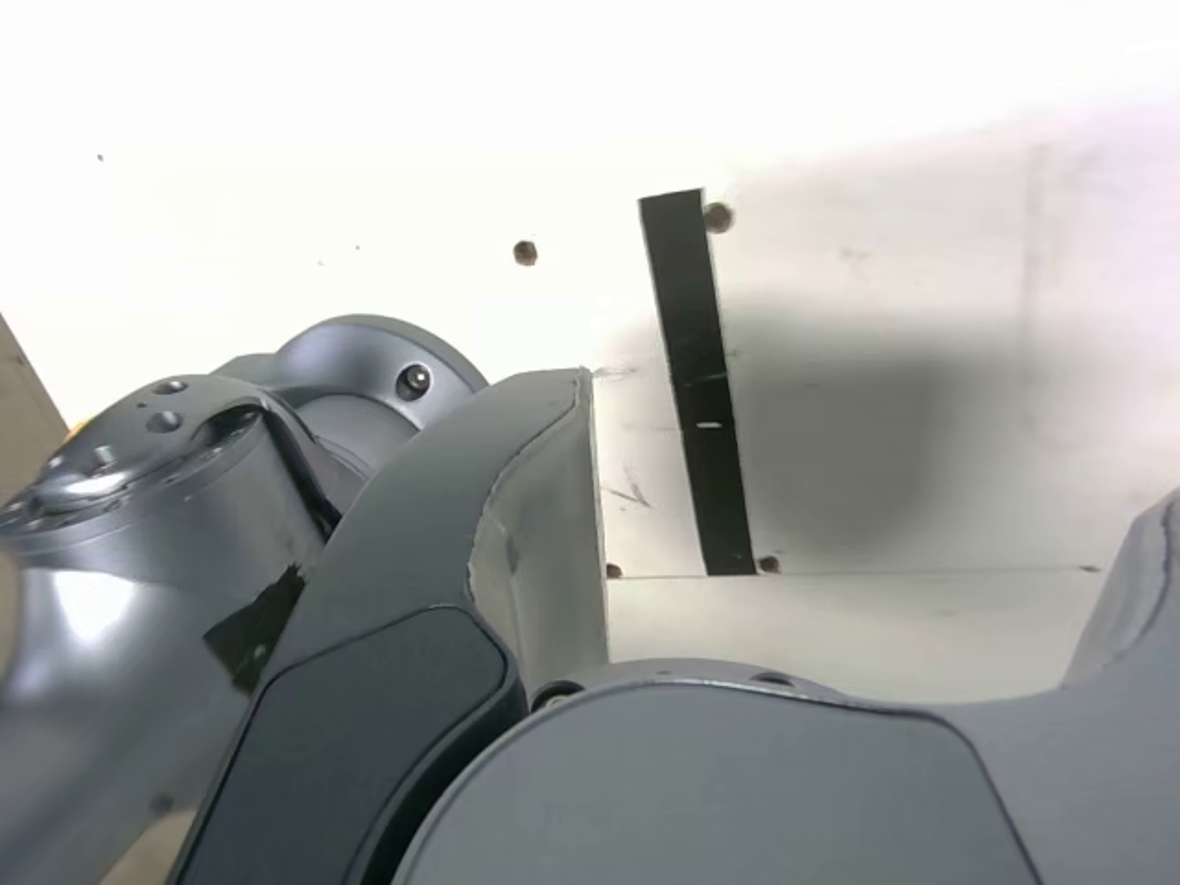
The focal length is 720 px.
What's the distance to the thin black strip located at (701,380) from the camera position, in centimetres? 25 cm
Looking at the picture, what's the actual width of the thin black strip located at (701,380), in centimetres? 2 cm
